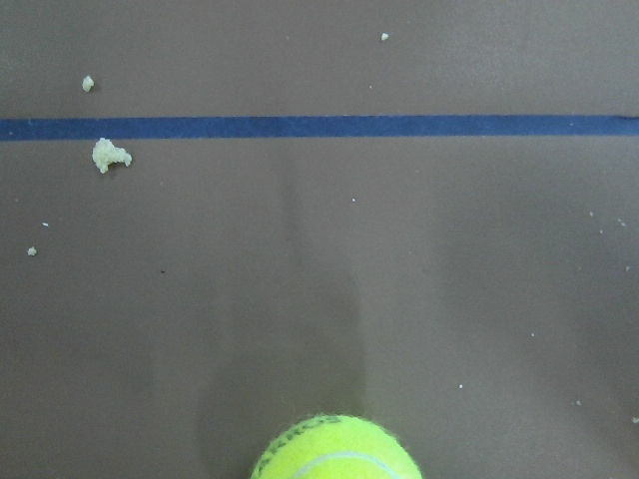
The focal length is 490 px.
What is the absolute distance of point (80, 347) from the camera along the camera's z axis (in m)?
0.203

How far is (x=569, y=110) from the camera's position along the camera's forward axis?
0.720 feet

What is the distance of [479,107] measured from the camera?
218 mm

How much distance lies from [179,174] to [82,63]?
0.214ft

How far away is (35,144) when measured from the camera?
0.684 feet

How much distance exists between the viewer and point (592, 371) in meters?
0.213

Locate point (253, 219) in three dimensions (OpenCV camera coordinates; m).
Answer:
(-0.047, -0.009, 0.209)

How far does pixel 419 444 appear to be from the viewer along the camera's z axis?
0.675ft

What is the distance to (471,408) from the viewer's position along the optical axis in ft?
0.684

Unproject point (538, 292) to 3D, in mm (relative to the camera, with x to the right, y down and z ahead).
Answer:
(77, 23, 214)

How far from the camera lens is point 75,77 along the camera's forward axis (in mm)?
211

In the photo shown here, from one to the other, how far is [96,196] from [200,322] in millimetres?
70

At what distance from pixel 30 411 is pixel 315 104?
0.577 ft

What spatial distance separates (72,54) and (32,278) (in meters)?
0.099

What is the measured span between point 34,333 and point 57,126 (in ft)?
0.292

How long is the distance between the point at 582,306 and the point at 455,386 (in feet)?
0.217

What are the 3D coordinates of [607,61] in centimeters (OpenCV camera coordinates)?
(11.2, -8.1, 22.1)

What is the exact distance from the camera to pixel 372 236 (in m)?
0.212
